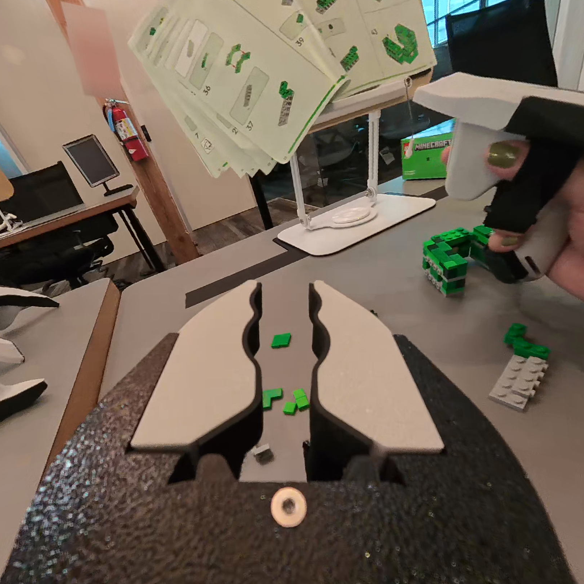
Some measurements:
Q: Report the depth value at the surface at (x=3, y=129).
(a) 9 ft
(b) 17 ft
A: (a) 9 ft
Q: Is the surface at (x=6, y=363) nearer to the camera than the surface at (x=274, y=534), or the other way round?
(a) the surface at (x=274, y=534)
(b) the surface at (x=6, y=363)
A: (a) the surface at (x=274, y=534)
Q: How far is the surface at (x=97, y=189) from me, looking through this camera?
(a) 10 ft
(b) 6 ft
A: (a) 10 ft
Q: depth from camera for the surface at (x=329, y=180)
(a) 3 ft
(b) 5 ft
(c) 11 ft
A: (c) 11 ft
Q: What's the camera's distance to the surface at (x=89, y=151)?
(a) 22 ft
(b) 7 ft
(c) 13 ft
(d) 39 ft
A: (b) 7 ft
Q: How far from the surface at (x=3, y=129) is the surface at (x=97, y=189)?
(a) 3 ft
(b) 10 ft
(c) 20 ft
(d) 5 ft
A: (a) 3 ft
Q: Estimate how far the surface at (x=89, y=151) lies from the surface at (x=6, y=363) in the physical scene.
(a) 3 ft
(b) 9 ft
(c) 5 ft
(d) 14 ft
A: (b) 9 ft
